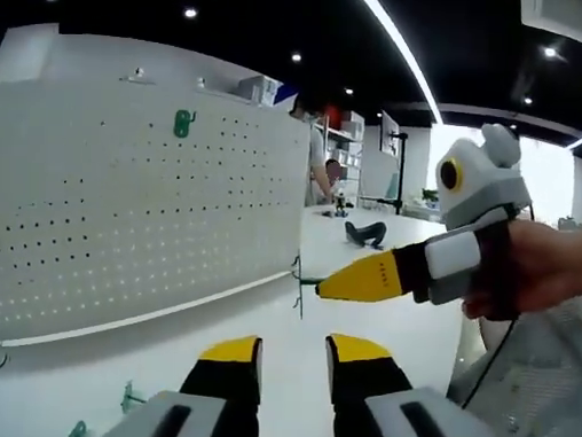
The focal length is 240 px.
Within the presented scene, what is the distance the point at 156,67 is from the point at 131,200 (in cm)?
282.5

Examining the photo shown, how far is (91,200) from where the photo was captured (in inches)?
9.64

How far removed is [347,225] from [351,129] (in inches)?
173.51

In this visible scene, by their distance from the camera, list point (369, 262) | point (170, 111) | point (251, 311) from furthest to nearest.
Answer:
point (251, 311) → point (170, 111) → point (369, 262)

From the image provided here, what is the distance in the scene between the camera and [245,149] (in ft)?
1.423

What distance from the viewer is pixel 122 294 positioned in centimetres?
29.6

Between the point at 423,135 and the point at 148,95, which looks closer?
the point at 148,95

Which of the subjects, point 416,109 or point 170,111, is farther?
point 416,109

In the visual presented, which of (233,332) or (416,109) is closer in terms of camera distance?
(233,332)

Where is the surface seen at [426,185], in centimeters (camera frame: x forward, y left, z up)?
(476.2, -302.5, 75.3)

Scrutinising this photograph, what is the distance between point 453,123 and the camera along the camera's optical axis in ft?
14.185

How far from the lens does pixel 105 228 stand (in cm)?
26.8

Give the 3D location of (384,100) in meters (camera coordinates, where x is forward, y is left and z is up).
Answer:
(4.590, -2.049, 2.600)

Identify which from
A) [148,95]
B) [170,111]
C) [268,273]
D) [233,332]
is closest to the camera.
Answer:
[148,95]

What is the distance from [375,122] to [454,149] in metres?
5.744

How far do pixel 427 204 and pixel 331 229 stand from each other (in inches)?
108.51

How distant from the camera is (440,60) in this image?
2.467 meters

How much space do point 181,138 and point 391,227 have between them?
123.3cm

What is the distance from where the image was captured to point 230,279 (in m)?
0.464

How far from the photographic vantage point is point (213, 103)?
0.360 meters

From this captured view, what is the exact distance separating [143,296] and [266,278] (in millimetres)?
283

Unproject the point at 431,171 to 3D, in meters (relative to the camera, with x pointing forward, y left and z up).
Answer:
(4.711, -3.146, 1.067)

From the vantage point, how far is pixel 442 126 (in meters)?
4.506
